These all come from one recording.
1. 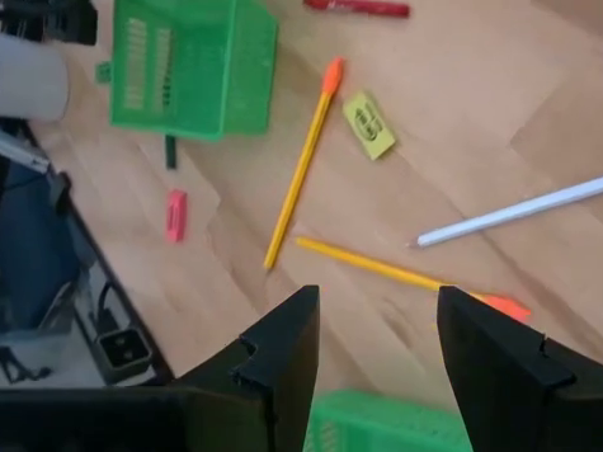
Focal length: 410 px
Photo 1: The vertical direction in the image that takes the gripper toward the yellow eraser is up.
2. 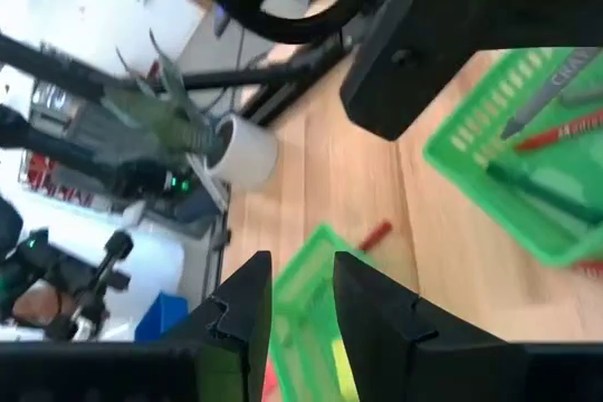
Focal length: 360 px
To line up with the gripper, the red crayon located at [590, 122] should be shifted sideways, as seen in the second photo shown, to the left.
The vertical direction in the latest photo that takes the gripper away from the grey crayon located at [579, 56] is down.
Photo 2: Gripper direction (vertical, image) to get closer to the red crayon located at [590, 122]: up.
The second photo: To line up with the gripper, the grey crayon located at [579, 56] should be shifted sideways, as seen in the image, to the left.
